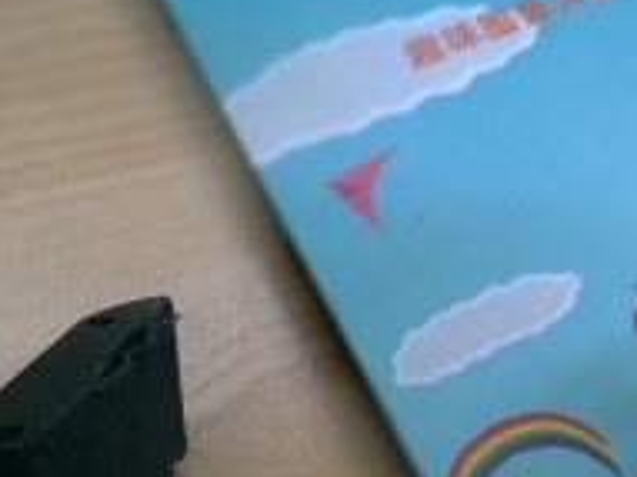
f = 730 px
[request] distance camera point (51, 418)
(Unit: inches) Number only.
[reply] 2.5
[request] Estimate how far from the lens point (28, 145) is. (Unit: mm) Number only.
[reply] 132
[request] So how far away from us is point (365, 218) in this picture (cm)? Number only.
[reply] 10.8
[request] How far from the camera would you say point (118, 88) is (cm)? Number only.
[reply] 14.2
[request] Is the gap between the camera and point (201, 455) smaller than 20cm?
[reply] yep
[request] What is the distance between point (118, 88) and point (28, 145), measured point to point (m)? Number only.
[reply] 0.020
